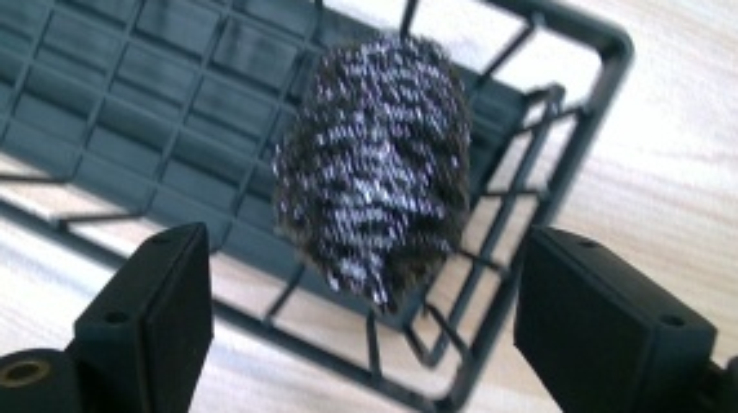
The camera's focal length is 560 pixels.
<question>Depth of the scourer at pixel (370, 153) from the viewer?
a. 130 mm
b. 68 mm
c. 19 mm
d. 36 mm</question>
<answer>a. 130 mm</answer>
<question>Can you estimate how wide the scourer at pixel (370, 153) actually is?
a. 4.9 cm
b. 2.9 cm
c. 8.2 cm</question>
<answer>a. 4.9 cm</answer>
